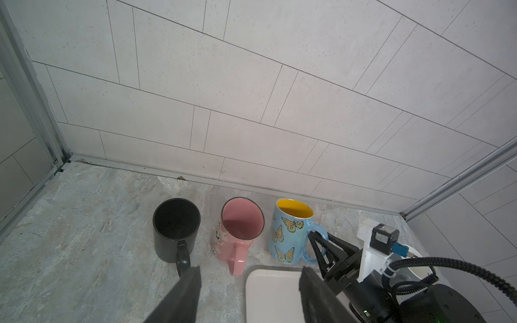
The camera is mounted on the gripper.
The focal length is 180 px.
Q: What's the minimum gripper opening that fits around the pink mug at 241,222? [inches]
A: About 2.8 in, judging by the image.
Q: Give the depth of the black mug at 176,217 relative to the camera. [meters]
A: It's about 0.372 m away.
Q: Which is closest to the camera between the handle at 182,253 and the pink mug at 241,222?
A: The nearer one is the handle.
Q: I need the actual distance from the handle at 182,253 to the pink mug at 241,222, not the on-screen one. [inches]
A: 5.3 in or so.
